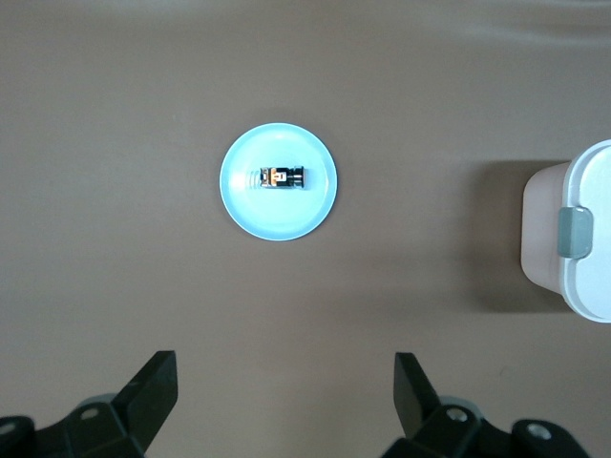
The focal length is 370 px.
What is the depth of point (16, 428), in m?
0.10
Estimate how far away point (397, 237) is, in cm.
61.5
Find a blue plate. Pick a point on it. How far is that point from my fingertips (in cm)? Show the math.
Where the fingertips would meet: pixel (285, 372), depth ≈ 16.4 cm
Blue plate: pixel (277, 215), depth ≈ 60.2 cm
Forward = object depth - fingertip depth = 60.2 - 16.4 = 43.8 cm
Right of the fingertips ≈ -4.0 cm
Down from the fingertips ≈ -9.1 cm
Straight-line distance = √(forward² + right² + down²) = √(43.8² + (-4.0)² + (-9.1)²) = 44.9 cm
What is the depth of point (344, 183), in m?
0.61
